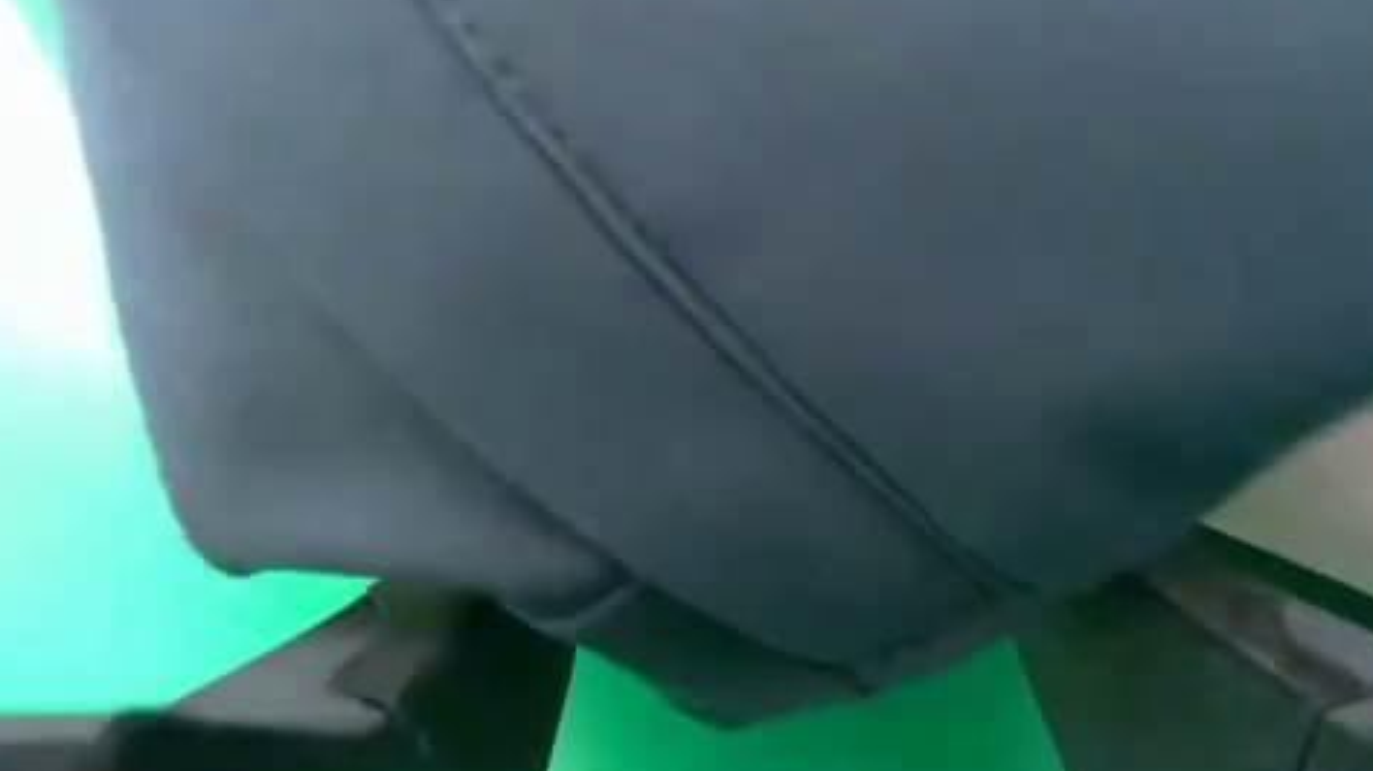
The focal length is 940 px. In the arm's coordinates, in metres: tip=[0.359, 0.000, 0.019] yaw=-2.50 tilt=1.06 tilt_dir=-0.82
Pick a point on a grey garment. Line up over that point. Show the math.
Grey garment: pixel (778, 216)
Where the gripper would land: (806, 522)
Offset right in the picture ≈ 0.005 m, after correcting for the viewing angle (in raw pixels, the point is left of the landing spot)
Offset up in the picture ≈ -0.011 m, after correcting for the viewing angle (in raw pixels, the point is above the landing spot)
Picture right, in the arm's axes = (cos(yaw), sin(yaw)) = (cos(-2.50), sin(-2.50)) = (-0.801, -0.598)
Picture up, in the arm's axes = (-sin(yaw), cos(yaw)) = (0.598, -0.801)
Move = offset right · picture right + offset up · picture up = 0.005 · (-0.801, -0.598) + (-0.011) · (0.598, -0.801) = (-0.011, 0.006) m
New position = tip + move = (0.359, 0.000) + (-0.011, 0.006) = (0.348, 0.006) m
Length of the move = √((-0.011)² + 0.006²) = 0.013 m
Lined up before moving (within 0.02 m)? 0.013 < 0.02, so yes
